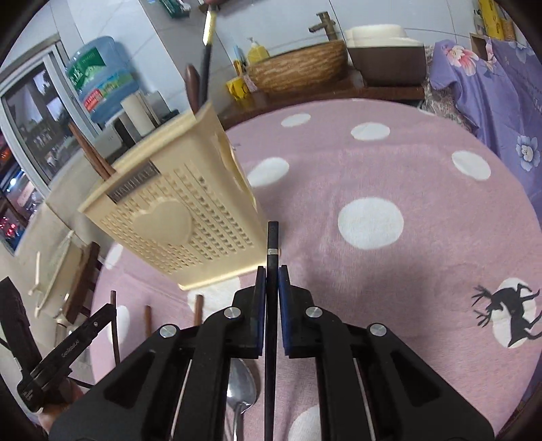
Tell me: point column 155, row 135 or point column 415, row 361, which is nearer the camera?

point column 415, row 361

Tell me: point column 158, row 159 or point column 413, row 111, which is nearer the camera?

point column 158, row 159

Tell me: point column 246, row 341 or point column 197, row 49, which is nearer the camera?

point column 246, row 341

